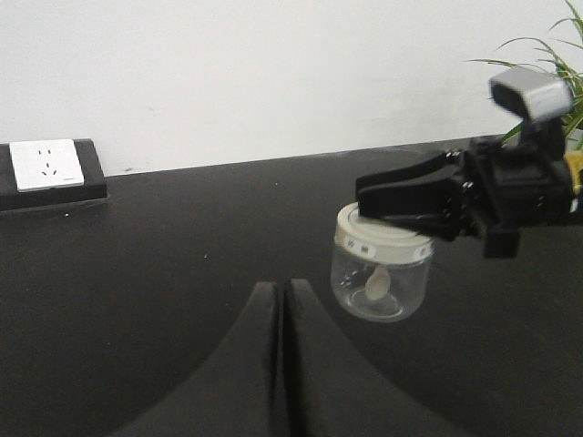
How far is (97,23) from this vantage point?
2.197 ft

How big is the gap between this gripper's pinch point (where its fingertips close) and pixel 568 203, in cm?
28.0

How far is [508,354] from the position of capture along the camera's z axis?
44.2 cm

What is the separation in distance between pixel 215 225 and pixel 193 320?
21.1cm

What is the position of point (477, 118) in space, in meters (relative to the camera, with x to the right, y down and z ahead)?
(0.567, -0.232, 1.299)

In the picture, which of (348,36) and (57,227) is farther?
(348,36)

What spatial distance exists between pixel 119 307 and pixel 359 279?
0.799 ft

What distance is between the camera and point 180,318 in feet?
1.45

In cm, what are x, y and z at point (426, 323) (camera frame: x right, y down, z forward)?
(15.3, 13.1, 47.4)

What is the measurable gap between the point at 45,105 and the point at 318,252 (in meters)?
0.46

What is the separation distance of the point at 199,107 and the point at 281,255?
36.6 centimetres

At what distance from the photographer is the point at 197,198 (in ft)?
2.35

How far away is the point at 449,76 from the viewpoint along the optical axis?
1158mm

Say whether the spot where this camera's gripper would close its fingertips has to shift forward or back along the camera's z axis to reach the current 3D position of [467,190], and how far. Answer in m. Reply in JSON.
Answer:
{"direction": "forward", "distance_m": 0.201}

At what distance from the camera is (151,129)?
777mm

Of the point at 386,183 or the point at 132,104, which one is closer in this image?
the point at 386,183

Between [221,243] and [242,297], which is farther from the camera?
[221,243]

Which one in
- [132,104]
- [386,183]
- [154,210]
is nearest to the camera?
[386,183]

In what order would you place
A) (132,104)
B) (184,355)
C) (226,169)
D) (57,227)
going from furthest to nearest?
(226,169), (132,104), (57,227), (184,355)

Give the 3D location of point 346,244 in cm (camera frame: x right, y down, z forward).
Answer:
(5.2, 3.6, 35.3)

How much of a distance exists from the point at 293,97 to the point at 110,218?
0.46 m

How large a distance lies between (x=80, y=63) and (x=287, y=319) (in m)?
0.69

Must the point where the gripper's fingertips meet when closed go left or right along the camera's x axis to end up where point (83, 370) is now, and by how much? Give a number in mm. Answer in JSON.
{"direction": "left", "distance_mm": 163}

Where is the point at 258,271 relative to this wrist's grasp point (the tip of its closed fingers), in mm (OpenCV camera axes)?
(-28, 57, 414)

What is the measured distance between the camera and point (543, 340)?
0.47m

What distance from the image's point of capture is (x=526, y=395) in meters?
0.40

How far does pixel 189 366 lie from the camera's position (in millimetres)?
385
